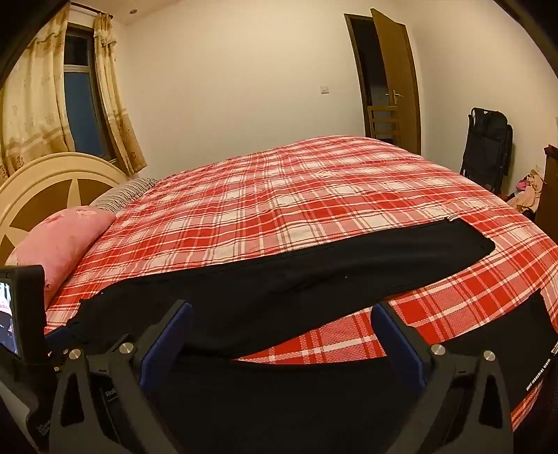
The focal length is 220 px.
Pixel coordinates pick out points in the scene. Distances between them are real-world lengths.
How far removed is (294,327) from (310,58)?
244.1cm

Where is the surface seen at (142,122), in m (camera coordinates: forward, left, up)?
(1.492, 1.315, 1.116)

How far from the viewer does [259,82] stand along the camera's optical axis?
1.671 meters

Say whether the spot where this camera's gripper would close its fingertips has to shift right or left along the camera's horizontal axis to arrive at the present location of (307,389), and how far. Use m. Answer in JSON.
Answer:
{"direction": "right", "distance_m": 0.024}

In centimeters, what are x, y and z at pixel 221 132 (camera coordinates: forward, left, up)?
(180.4, 57.0, 102.2)

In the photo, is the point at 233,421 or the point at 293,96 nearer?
the point at 233,421

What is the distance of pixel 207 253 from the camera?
0.430m

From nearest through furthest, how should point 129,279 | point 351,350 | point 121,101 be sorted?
point 351,350 < point 129,279 < point 121,101

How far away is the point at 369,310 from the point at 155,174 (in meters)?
2.035

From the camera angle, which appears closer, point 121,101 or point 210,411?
point 210,411

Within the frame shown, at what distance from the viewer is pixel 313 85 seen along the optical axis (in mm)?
1788

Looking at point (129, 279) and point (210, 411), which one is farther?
point (129, 279)

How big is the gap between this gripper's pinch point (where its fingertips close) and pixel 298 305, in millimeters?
155

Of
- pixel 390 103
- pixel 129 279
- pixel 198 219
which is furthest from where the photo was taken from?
pixel 390 103

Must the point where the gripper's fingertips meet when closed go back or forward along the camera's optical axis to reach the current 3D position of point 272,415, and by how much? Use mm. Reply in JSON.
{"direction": "forward", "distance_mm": 24}

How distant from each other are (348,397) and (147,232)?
661 mm

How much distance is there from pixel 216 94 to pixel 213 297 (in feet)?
6.647

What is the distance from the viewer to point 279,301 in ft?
0.944

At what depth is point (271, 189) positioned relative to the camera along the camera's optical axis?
0.647m

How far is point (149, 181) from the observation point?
3.812ft

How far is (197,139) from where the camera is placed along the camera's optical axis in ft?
5.791

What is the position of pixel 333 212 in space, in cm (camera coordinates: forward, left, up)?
(45.9, -11.3, 5.9)

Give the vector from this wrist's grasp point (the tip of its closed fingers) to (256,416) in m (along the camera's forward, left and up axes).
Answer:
(0.024, 0.025, -0.132)

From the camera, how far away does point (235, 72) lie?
1.565 metres

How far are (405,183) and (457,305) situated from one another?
435mm

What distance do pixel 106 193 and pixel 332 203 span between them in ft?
4.054

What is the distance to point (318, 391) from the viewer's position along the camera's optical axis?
168 millimetres
